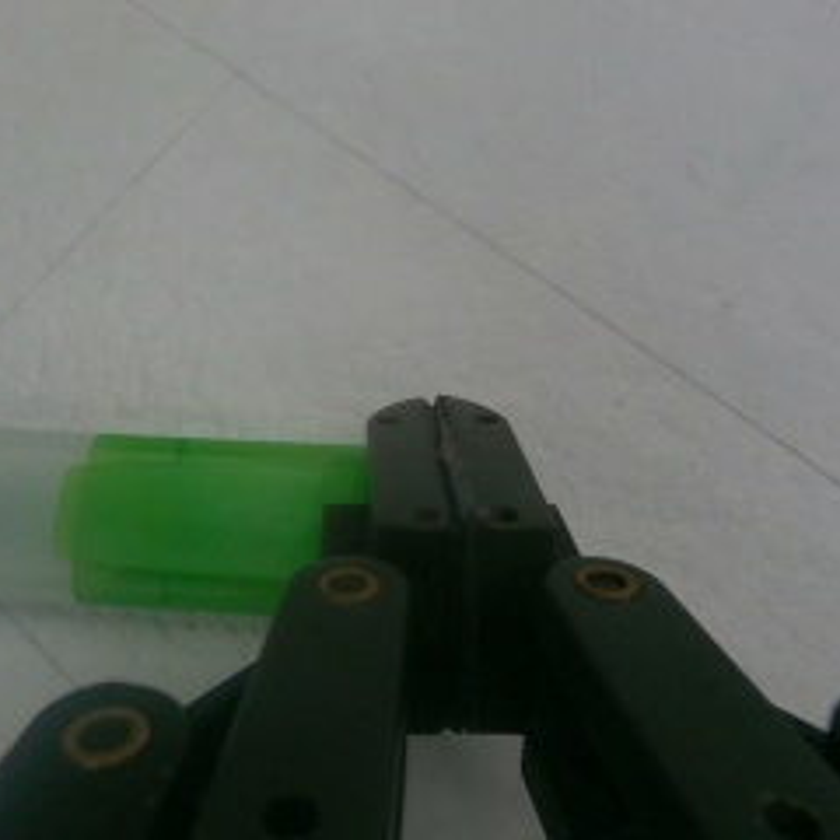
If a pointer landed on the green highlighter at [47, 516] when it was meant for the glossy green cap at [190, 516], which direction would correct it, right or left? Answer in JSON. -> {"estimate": "right"}
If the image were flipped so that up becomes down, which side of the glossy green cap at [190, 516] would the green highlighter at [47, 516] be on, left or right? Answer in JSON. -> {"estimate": "left"}
